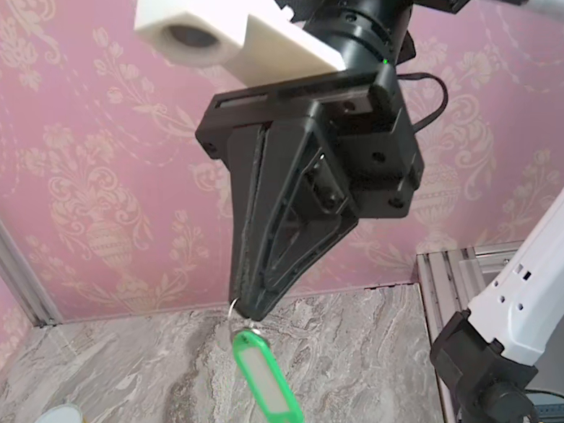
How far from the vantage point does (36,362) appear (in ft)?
2.69

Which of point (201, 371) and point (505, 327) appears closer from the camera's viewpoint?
point (505, 327)

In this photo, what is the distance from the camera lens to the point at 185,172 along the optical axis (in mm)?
780

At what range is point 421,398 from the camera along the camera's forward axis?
58.9 cm

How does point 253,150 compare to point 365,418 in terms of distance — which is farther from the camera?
point 365,418

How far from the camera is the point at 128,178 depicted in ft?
2.61

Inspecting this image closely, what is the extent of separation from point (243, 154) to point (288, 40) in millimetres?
50

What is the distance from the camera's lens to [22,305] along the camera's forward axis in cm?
91.6

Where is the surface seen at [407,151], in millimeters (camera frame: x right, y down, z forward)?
(57, -25, 228)

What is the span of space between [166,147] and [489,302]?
51.3 cm

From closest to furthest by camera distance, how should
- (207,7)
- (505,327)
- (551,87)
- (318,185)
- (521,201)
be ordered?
(207,7) → (318,185) → (505,327) → (551,87) → (521,201)

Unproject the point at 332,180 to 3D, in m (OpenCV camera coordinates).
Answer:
(0.023, -0.013, 0.228)

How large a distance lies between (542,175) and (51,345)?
845 millimetres

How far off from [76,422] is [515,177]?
2.266ft

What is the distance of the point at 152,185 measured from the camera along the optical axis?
79.8 cm

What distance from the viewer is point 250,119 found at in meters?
0.23

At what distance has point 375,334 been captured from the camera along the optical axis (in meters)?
0.69

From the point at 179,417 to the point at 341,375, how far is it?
0.23 metres

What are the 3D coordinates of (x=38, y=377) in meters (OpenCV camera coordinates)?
(-0.407, 0.262, 0.787)

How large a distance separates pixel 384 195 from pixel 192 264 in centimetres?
67.6

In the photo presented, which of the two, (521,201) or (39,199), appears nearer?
(521,201)

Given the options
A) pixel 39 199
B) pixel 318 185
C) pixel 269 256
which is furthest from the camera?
pixel 39 199

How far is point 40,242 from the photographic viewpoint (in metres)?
0.88
